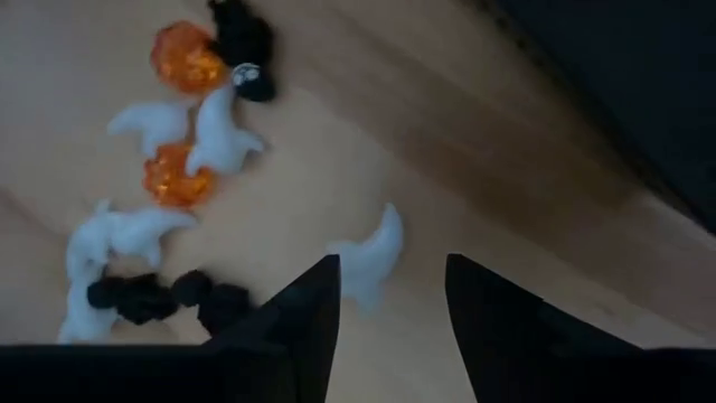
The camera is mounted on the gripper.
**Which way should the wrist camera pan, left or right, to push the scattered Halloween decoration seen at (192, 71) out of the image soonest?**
Right.

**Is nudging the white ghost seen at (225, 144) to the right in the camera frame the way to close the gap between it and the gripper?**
Yes.

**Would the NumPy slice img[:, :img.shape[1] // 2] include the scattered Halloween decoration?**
Yes.

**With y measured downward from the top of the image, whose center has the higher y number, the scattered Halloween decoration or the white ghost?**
The white ghost.

